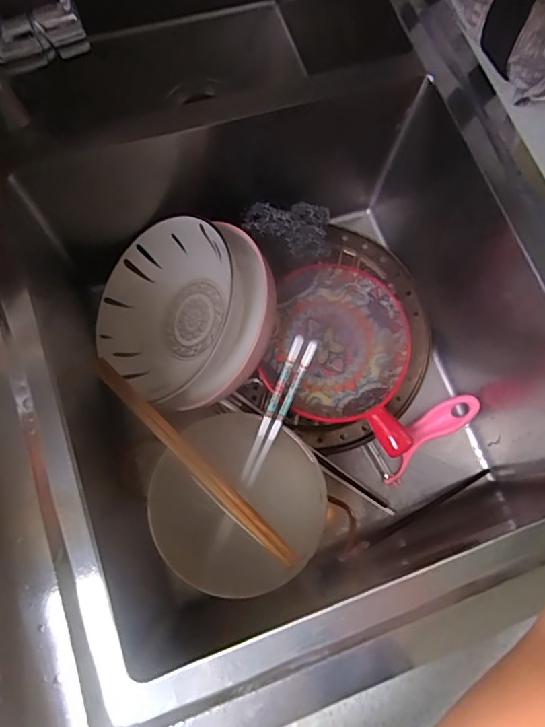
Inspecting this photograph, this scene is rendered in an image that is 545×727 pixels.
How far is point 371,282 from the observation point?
0.497m

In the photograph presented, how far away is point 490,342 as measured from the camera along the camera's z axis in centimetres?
48.5

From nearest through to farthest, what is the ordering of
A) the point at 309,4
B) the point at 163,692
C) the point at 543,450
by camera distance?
the point at 163,692 → the point at 543,450 → the point at 309,4

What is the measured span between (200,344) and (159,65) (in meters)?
0.419

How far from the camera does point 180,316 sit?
516 mm

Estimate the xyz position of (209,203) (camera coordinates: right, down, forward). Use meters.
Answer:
(-0.063, -0.160, 0.504)

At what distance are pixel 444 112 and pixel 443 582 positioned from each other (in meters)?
0.395

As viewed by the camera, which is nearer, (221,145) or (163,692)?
(163,692)

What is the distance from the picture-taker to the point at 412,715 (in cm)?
29.5

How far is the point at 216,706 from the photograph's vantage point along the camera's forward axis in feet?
0.948

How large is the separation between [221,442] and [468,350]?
270 millimetres

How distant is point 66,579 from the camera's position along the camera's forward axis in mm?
306

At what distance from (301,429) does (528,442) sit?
8.47 inches

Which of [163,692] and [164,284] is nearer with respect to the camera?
[163,692]

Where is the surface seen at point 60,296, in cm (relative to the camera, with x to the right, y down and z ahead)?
(-20.0, -6.3, 47.5)

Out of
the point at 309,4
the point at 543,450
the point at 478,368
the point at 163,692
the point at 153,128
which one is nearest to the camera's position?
the point at 163,692

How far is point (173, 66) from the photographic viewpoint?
675 millimetres

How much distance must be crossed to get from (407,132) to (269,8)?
364mm

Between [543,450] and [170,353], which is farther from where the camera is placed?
[170,353]

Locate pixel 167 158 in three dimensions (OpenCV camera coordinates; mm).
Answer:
(-96, -186, 457)

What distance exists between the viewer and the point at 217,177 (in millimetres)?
499

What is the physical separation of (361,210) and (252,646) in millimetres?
479

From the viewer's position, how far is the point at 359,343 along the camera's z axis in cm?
52.3
